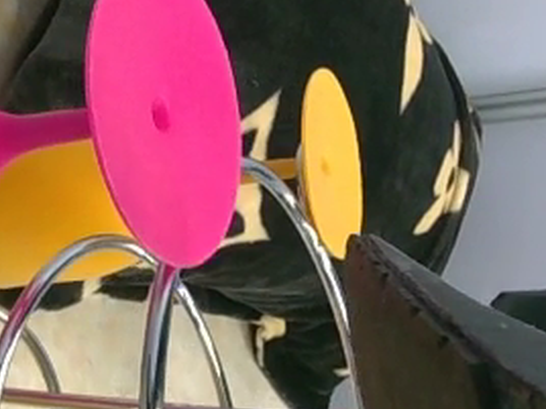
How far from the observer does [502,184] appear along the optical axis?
1065 millimetres

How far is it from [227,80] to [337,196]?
0.375 ft

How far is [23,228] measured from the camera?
0.328 meters

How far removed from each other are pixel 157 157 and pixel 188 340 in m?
0.548

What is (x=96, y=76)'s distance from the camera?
160 millimetres

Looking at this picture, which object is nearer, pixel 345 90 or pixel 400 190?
pixel 345 90

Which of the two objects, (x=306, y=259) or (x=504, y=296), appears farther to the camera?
(x=306, y=259)

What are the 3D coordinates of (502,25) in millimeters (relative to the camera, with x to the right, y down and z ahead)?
(240, -191, 878)

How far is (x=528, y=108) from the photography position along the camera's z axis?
3.470ft

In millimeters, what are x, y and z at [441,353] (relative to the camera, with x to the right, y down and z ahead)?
(20, 18, 103)

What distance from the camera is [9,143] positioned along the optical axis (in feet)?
0.675

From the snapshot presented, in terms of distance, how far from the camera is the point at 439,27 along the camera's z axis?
87.9cm

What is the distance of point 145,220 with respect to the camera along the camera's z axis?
172mm

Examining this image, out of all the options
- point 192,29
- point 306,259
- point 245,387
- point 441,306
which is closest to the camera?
point 441,306

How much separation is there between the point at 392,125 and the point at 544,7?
0.354 m

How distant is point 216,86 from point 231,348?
61.0cm

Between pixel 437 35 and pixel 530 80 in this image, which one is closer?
pixel 437 35

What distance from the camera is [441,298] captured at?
0.114m

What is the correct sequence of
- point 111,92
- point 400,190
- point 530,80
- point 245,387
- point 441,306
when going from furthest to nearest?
point 530,80, point 245,387, point 400,190, point 111,92, point 441,306

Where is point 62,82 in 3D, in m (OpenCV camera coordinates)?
(-0.119, -0.069, 0.438)

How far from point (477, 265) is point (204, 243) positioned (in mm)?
906

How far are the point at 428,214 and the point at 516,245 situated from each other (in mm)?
352

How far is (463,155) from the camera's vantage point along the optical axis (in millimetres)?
771
